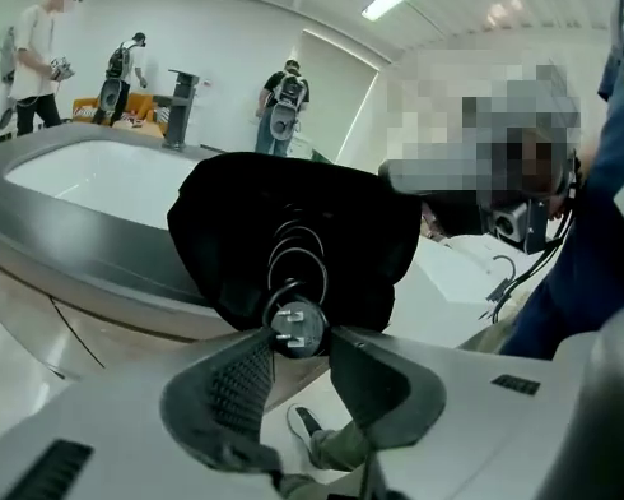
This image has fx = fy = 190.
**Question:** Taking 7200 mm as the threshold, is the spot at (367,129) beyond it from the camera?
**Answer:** No

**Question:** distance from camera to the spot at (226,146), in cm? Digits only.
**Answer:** 303.7

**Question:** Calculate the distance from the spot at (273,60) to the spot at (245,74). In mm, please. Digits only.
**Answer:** 530

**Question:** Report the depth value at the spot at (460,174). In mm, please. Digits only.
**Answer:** 87

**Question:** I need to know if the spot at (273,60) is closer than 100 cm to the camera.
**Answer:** No

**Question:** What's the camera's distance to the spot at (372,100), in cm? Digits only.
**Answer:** 318.1

